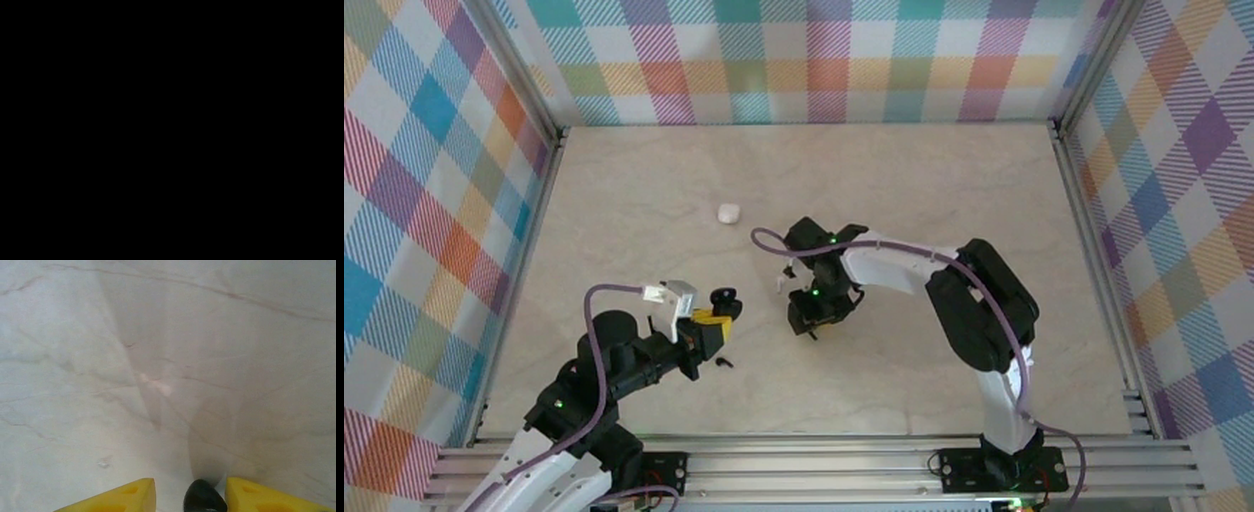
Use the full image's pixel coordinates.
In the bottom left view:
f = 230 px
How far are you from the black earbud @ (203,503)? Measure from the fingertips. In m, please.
0.009 meters
